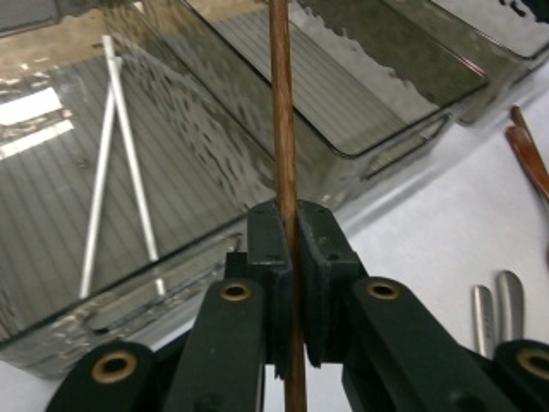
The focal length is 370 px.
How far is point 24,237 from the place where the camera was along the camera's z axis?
0.741 feet

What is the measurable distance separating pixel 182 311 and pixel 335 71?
27.3cm

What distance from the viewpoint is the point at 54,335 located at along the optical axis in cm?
14.5

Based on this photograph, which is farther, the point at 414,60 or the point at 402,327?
the point at 414,60

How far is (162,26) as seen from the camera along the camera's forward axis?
1.032 ft

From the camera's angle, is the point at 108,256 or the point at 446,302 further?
the point at 446,302

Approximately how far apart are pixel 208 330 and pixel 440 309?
9.25 inches

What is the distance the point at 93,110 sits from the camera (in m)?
0.29

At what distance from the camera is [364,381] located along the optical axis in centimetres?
6.9

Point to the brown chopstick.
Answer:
[283,129]

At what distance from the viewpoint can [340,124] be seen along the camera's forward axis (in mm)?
332

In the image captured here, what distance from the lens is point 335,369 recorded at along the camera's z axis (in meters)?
0.22

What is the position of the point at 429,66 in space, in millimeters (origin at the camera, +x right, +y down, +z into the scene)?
(124, -112, 304)

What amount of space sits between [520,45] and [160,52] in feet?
1.29

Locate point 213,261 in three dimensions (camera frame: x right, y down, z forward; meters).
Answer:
(-0.033, 0.030, 0.197)

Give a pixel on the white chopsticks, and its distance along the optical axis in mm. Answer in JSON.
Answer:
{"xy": [129, 150], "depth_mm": 268}

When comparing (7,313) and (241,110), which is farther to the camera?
(241,110)

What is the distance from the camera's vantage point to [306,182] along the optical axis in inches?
9.79

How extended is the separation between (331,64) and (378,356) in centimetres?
36.0
